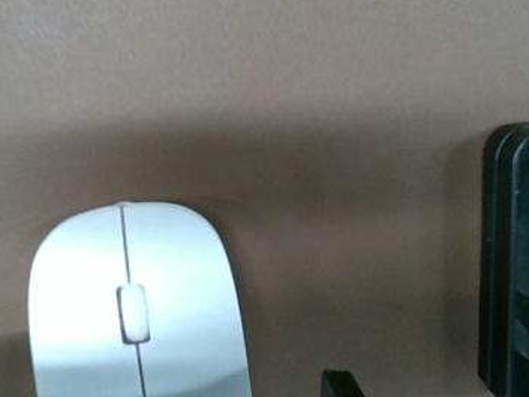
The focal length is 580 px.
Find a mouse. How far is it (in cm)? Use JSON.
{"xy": [138, 340], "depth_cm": 15.8}
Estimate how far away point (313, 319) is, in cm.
18.3
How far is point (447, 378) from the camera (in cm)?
19.0
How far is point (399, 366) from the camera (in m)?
0.188
